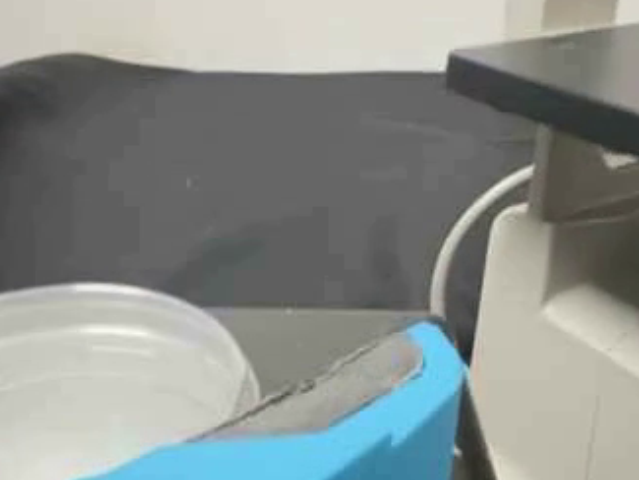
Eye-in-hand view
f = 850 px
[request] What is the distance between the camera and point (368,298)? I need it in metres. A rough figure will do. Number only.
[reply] 0.50
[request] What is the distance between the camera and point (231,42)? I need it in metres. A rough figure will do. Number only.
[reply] 1.09
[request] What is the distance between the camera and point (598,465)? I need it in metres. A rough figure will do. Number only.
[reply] 0.30
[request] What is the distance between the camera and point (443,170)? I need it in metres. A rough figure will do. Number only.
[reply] 0.69
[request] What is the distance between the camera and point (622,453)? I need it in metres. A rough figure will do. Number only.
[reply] 0.29
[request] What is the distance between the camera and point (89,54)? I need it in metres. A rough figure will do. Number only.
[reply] 1.09
